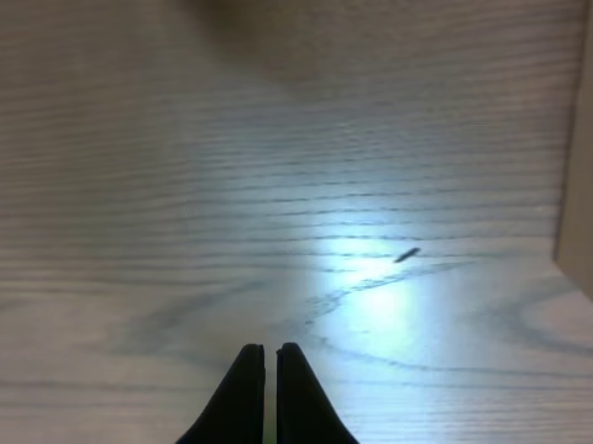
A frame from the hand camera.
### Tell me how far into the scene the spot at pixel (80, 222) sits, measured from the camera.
Approximately 0.199m.

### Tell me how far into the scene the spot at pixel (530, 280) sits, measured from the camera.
Approximately 0.214m.

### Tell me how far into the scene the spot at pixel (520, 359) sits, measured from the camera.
Approximately 0.238m.

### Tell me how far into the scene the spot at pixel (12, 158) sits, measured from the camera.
Approximately 0.184m.

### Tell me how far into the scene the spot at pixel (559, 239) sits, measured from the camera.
Approximately 0.203m.

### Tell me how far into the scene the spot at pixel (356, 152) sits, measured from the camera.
Approximately 0.184m.

